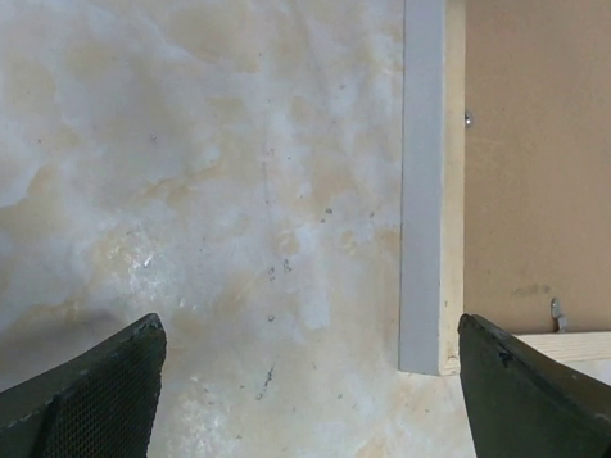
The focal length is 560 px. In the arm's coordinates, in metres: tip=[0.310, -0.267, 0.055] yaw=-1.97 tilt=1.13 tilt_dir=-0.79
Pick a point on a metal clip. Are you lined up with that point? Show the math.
Metal clip: at (557, 312)
Spot straight below the gripper: (234, 328)
Gap right in the picture ~ 0.189 m
Gap up in the picture ~ 0.007 m
Picture right, in the arm's axes = (cos(yaw), sin(yaw)) = (cos(-1.97), sin(-1.97)) = (-0.389, -0.921)
Picture up, in the arm's axes = (-sin(yaw), cos(yaw)) = (0.921, -0.389)
Move = gap right * picture right + gap up * picture up = 0.189 * (-0.389, -0.921) + 0.007 * (0.921, -0.389) = (-0.067, -0.177) m
Goal = tip + move = (0.310, -0.267) + (-0.067, -0.177) = (0.243, -0.444) m
Distance to move = sqrt((-0.067)**2 + (-0.177)**2) = 0.189 m
Lined up (within 0.02 m)? 0.189 >= 0.02, so no
